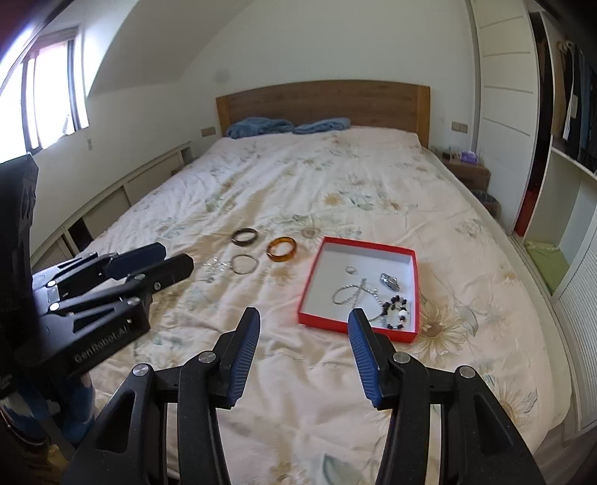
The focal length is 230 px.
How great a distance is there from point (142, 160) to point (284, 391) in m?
2.047

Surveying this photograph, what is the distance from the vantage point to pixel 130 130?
124.9cm

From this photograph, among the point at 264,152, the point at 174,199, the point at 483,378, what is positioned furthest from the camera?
the point at 264,152

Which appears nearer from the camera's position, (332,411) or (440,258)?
(332,411)

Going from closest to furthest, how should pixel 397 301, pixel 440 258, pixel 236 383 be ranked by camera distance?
pixel 236 383, pixel 397 301, pixel 440 258

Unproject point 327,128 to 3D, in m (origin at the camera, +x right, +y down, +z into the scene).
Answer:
(0.160, -0.866, 1.411)

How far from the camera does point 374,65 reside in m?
1.318

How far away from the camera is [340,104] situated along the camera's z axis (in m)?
1.563

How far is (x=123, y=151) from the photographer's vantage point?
1246 mm

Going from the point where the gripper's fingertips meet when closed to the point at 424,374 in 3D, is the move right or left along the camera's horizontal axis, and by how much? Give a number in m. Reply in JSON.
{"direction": "right", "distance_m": 0.042}

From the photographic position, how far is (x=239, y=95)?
64.46 inches

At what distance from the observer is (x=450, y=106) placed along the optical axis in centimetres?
137.5

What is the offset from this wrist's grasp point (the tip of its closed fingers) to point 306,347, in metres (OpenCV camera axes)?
(0.003, 0.114, 0.223)

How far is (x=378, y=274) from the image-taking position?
1.526 ft

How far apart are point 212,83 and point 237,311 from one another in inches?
86.55

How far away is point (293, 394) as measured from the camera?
28.6cm

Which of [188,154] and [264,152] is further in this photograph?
[188,154]

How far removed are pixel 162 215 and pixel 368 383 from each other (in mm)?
991

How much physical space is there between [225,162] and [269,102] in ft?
2.639

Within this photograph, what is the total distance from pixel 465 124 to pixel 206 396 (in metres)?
2.349

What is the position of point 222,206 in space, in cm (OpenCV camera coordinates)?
(-29.5, -17.2, 78.1)

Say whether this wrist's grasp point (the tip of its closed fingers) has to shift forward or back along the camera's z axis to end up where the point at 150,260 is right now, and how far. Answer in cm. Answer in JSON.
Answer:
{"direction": "forward", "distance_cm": 3.3}

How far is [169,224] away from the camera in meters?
0.743

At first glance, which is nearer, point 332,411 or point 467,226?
point 332,411

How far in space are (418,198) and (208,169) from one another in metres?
1.141

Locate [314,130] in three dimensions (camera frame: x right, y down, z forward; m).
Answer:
(0.074, -0.869, 1.443)

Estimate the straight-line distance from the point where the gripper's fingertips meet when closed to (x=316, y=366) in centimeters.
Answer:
24.0
